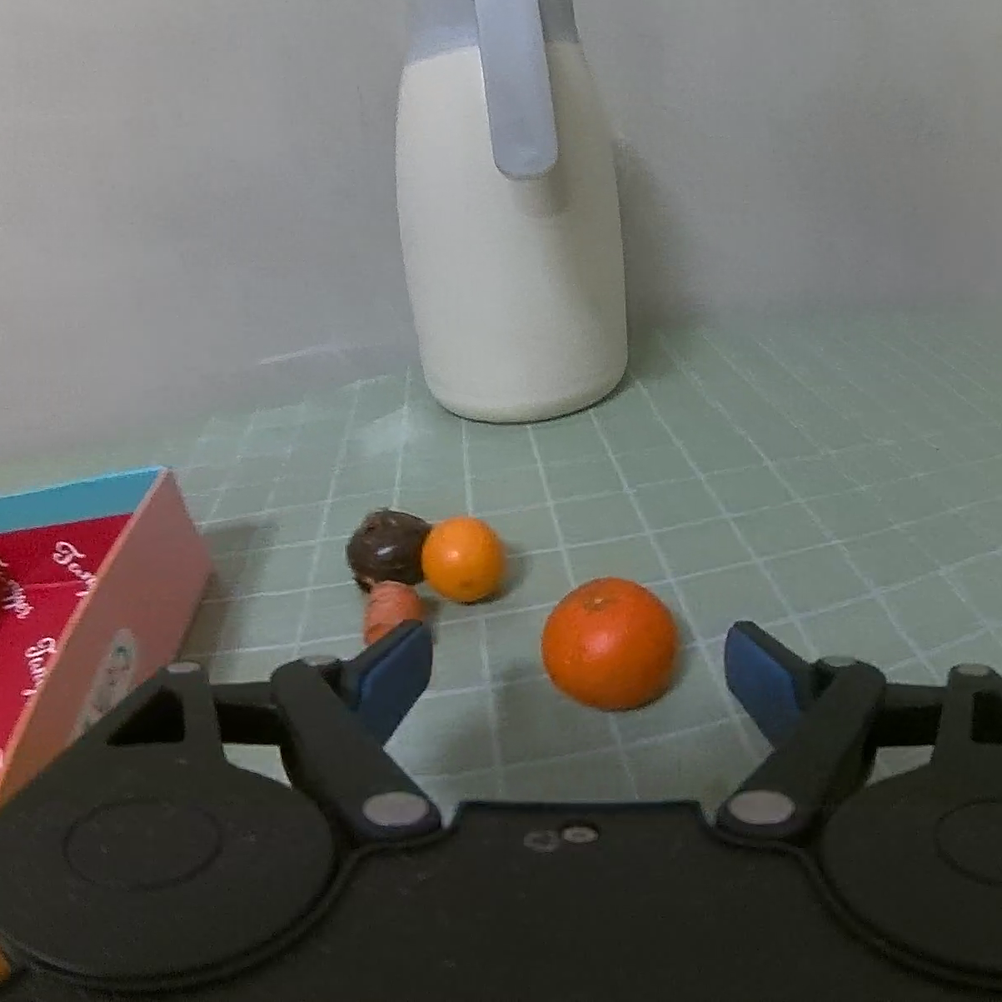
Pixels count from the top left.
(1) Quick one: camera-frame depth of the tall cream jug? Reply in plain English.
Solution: Looks like 274 mm.
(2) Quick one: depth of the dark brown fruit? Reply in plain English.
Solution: Looks like 229 mm.
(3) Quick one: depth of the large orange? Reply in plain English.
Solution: Looks like 171 mm.
